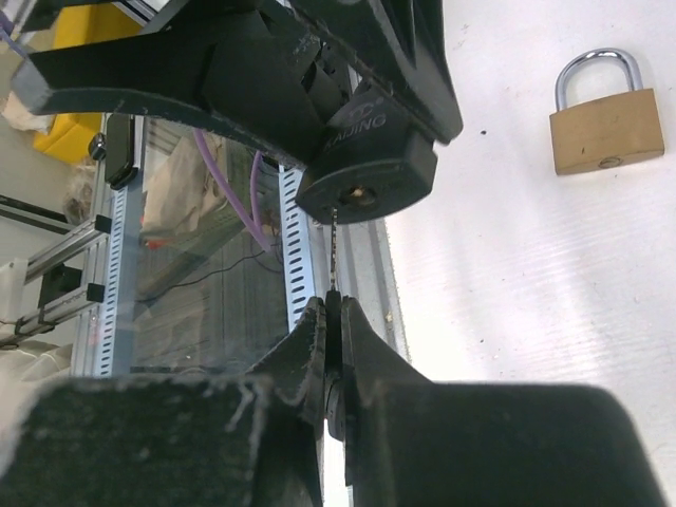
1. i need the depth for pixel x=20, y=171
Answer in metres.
Approximately 2.210 metres.
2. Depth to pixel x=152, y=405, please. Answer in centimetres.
Approximately 3.3 centimetres.
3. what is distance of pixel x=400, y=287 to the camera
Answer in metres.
Approximately 0.371 metres.
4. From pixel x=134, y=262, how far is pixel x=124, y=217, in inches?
Approximately 3.3 inches.
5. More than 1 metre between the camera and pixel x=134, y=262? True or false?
False.
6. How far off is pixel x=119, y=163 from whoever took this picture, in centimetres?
Approximately 70.0 centimetres.
